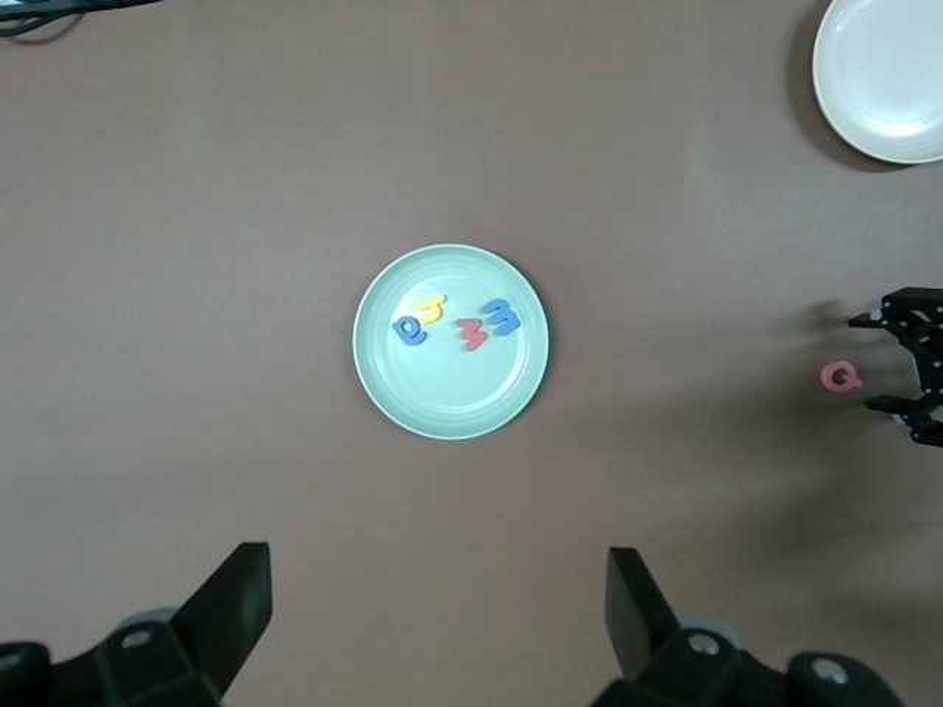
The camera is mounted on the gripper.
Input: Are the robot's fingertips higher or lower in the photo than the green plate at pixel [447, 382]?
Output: Lower.
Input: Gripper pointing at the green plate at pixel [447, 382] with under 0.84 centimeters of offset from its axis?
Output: no
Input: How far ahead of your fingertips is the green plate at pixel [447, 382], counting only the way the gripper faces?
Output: 439 millimeters forward.
